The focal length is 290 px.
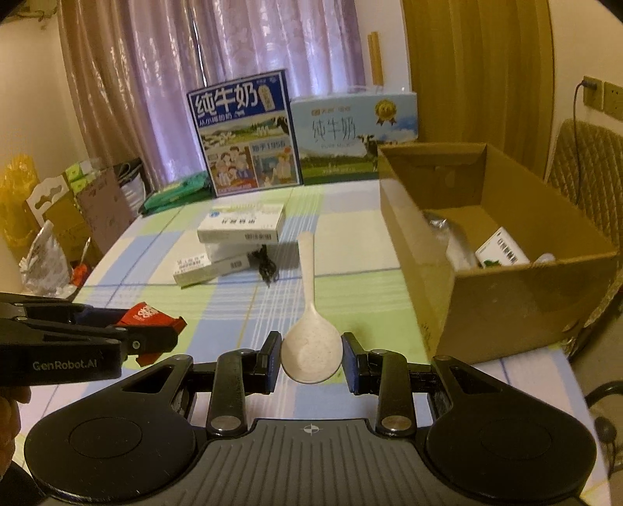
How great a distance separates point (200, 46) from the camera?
1106 mm

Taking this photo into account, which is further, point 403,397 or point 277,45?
point 277,45

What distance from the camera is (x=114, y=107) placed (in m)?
1.294

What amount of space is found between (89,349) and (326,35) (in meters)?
1.569

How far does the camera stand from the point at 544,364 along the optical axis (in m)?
0.231

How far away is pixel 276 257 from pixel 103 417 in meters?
0.420

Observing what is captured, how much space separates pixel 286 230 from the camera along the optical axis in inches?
20.59

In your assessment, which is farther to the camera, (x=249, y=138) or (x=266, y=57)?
(x=266, y=57)

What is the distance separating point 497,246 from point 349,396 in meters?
0.270

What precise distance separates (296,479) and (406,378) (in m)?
0.047

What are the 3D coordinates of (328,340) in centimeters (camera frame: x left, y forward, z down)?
(-0.9, 14.5, 3.6)

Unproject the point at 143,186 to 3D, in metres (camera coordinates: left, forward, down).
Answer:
(0.999, 1.482, -0.493)

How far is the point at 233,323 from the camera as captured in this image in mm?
365

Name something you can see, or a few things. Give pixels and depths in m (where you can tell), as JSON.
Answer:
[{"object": "white spoon", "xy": [309, 311]}, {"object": "open cardboard box", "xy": [502, 280], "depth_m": 0.188}]

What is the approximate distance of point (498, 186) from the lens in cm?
41.3

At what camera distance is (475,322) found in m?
0.217

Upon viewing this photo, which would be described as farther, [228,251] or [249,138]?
[249,138]

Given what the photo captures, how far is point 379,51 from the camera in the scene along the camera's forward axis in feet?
2.669
